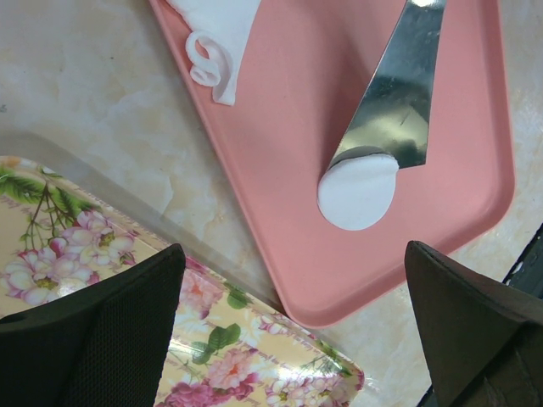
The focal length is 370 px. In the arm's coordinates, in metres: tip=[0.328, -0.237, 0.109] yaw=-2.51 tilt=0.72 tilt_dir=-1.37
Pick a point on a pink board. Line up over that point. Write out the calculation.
Pink board: at (316, 41)
Where the gripper would land: (246, 203)
Gap right in the picture ≈ 0.045 m
Gap up in the picture ≈ 0.099 m
Picture right, in the arm's axes = (cos(yaw), sin(yaw)) = (cos(-2.51), sin(-2.51)) = (-0.807, -0.590)
Picture up, in the arm's axes = (-sin(yaw), cos(yaw)) = (0.590, -0.807)
Move = gap right × picture right + gap up × picture up = 0.045 × (-0.807, -0.590) + 0.099 × (0.590, -0.807) = (0.022, -0.106) m
Target = tip + move = (0.328, -0.237) + (0.022, -0.106) = (0.350, -0.343) m
Distance to move = √(0.022² + (-0.106)²) = 0.108 m
Already lined up (within 0.02 m)? 0.108 ≥ 0.02, so no
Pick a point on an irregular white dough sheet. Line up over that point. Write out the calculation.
Irregular white dough sheet: at (357, 186)
Where the gripper would land: (246, 203)
Gap right in the picture ≈ 0.081 m
Gap up in the picture ≈ 0.006 m
Picture right, in the arm's axes = (cos(yaw), sin(yaw)) = (cos(-2.51), sin(-2.51)) = (-0.807, -0.590)
Picture up, in the arm's axes = (-sin(yaw), cos(yaw)) = (0.590, -0.807)
Move = gap right × picture right + gap up × picture up = 0.081 × (-0.807, -0.590) + 0.006 × (0.590, -0.807) = (-0.062, -0.053) m
Target = tip + move = (0.328, -0.237) + (-0.062, -0.053) = (0.266, -0.290) m
Distance to move = √((-0.062)² + (-0.053)²) = 0.082 m
Already lined up (within 0.02 m)? 0.082 ≥ 0.02, so no
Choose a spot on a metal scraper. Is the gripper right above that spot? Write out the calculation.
Metal scraper: at (387, 131)
Where the gripper would land: (246, 203)
Gap right in the picture ≈ 0.090 m
Gap up in the picture ≈ 0.045 m
Picture right, in the arm's axes = (cos(yaw), sin(yaw)) = (cos(-2.51), sin(-2.51)) = (-0.807, -0.590)
Picture up, in the arm's axes = (-sin(yaw), cos(yaw)) = (0.590, -0.807)
Move = gap right × picture right + gap up × picture up = 0.090 × (-0.807, -0.590) + 0.045 × (0.590, -0.807) = (-0.046, -0.089) m
Target = tip + move = (0.328, -0.237) + (-0.046, -0.089) = (0.282, -0.326) m
Distance to move = √((-0.046)² + (-0.089)²) = 0.100 m
Lined up (within 0.02 m)? 0.100 ≥ 0.02, so no
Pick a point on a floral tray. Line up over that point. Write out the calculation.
Floral tray: at (30, 239)
Where the gripper would land: (246, 203)
Gap right in the picture ≈ -0.117 m
Gap up in the picture ≈ -0.010 m
Picture right, in the arm's axes = (cos(yaw), sin(yaw)) = (cos(-2.51), sin(-2.51)) = (-0.807, -0.590)
Picture up, in the arm's axes = (-sin(yaw), cos(yaw)) = (0.590, -0.807)
Move = gap right × picture right + gap up × picture up = -0.117 × (-0.807, -0.590) + (-0.010) × (0.590, -0.807) = (0.089, 0.077) m
Target = tip + move = (0.328, -0.237) + (0.089, 0.077) = (0.417, -0.160) m
Distance to move = √(0.089² + 0.077²) = 0.118 m
Already lined up (within 0.02 m)? 0.118 ≥ 0.02, so no
